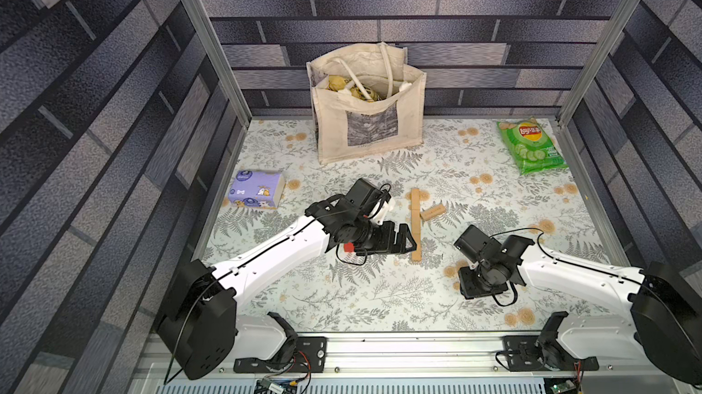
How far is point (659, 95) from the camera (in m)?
0.835
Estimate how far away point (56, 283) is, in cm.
55.4
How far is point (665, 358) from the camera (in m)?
0.438
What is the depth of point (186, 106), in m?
0.917
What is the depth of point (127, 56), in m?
0.702
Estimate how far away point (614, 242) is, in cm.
98.3
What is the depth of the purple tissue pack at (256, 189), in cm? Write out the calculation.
Edges: (255, 207), (257, 171)
Real size ≈ 10.7 cm
Apparent size = sqrt((257 - 255)^2 + (207 - 171)^2) = 36 px
Focal length ≈ 330 px
Distance from the camera = focal length * real size / apparent size = 330 * 10.7 / 36 = 98.1 cm
